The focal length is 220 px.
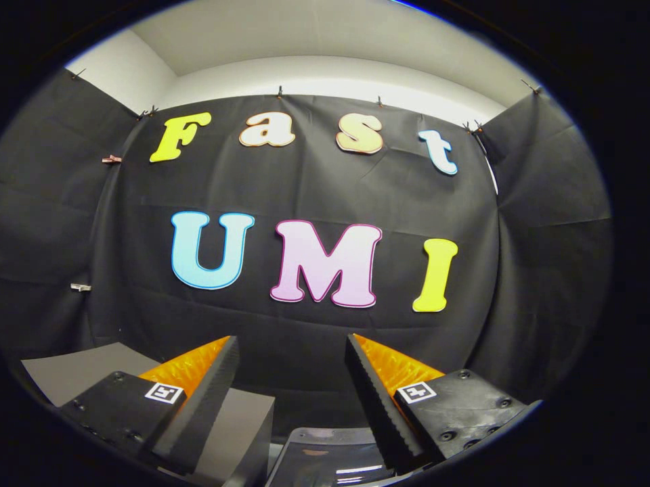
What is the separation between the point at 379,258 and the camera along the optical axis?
765mm

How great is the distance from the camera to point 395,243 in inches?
30.67

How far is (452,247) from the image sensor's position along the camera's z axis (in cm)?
79.8

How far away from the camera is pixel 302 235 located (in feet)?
2.51

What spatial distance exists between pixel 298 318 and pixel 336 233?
0.36 m

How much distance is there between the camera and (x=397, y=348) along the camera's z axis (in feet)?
2.38

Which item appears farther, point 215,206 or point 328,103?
point 328,103

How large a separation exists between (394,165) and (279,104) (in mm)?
617

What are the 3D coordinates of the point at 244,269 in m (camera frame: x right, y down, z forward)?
(-0.281, 0.104, 0.734)

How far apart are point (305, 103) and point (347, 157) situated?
0.41m

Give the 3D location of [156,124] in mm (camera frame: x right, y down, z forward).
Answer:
(-849, -750, 741)

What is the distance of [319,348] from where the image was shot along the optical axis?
70.8 centimetres

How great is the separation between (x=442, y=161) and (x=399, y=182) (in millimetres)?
305

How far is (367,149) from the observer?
0.83 meters

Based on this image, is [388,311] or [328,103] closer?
[388,311]

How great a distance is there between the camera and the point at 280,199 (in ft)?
2.56
